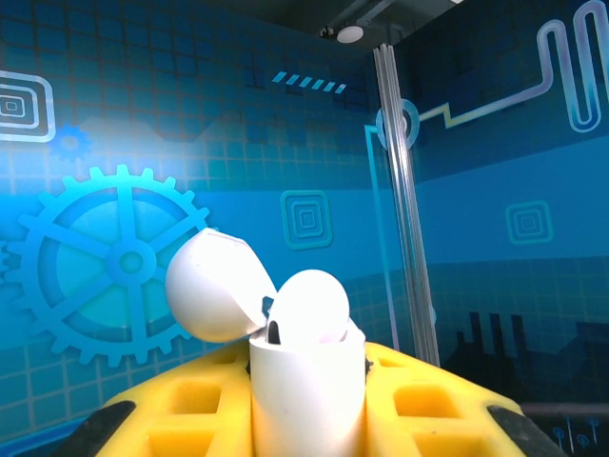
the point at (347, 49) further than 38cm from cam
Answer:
yes
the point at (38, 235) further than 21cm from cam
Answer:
yes
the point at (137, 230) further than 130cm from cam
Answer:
no
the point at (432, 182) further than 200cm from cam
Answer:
no
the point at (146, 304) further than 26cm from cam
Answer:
yes
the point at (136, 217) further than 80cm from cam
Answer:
no
